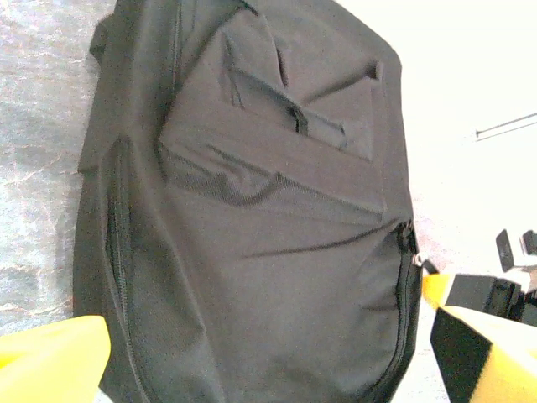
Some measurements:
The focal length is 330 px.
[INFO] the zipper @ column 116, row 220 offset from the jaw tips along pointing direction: 0.123 m
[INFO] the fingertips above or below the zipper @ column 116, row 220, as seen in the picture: Below
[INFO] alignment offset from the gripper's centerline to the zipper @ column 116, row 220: Left by 0.103 m; down by 0.035 m
